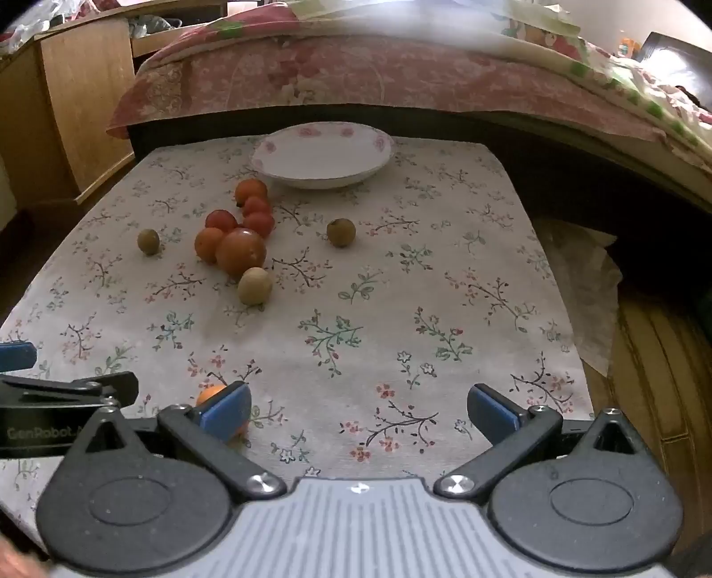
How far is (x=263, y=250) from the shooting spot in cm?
26.4

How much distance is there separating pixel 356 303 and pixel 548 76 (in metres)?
0.476

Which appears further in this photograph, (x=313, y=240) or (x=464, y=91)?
(x=464, y=91)

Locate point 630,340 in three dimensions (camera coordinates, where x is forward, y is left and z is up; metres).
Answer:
(0.575, -0.628, -0.073)

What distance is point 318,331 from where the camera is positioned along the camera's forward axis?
24.0 centimetres

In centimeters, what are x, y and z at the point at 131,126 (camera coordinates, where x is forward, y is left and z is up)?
(43.0, 41.8, 33.4)

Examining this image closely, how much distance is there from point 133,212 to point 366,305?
32.8 centimetres

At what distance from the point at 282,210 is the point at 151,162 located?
30.5 cm

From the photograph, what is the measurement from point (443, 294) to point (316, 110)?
14.20 inches

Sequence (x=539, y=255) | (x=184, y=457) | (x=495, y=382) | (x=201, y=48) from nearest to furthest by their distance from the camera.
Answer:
(x=184, y=457) < (x=495, y=382) < (x=539, y=255) < (x=201, y=48)

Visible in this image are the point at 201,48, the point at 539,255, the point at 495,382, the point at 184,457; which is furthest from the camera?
the point at 201,48

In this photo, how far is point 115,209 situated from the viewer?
0.343m

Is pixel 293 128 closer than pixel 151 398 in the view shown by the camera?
No

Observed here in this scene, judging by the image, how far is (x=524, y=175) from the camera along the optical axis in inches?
18.96

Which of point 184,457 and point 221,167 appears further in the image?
point 221,167

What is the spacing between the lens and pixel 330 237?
11.56 inches

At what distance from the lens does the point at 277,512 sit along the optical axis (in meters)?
0.048

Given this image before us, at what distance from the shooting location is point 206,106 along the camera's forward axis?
0.426 m

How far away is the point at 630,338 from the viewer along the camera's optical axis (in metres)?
0.578

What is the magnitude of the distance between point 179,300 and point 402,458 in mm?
215

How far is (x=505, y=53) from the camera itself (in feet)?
1.154

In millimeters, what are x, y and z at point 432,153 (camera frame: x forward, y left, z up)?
(433, -105, 224)

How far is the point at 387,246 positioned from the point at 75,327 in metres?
0.309
